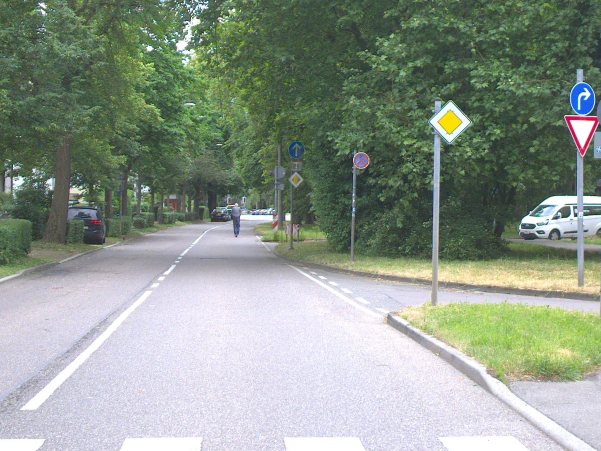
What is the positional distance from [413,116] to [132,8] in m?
17.6

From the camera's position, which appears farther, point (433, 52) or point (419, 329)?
point (433, 52)

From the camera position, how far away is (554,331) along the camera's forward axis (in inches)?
616

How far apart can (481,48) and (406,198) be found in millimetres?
5634

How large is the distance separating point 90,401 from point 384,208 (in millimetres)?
31374

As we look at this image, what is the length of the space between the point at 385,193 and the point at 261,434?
3262cm

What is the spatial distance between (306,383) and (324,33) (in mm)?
39982

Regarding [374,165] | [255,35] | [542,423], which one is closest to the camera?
[542,423]

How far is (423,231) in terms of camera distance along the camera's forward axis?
136 ft

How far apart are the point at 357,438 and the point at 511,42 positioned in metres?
29.7

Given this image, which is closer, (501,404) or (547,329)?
(501,404)

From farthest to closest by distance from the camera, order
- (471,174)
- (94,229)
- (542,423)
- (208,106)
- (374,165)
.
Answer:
(208,106) > (94,229) > (374,165) > (471,174) > (542,423)

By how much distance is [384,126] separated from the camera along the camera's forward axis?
130 feet

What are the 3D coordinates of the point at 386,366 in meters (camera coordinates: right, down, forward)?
(0.82, 1.33, 14.31)

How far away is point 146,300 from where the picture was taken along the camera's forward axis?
955 inches

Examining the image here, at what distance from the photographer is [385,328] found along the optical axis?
1918 cm

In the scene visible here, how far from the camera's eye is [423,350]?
15.9 meters

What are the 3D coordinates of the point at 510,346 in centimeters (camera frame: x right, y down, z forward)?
(198, 113, 1416)

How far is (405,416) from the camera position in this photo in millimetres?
11018

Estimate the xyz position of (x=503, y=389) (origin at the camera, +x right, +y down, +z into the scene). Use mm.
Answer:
(1647, 1319, 12220)

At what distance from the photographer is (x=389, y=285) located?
29.5 metres

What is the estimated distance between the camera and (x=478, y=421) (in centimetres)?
1082

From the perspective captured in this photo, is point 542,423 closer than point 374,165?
Yes
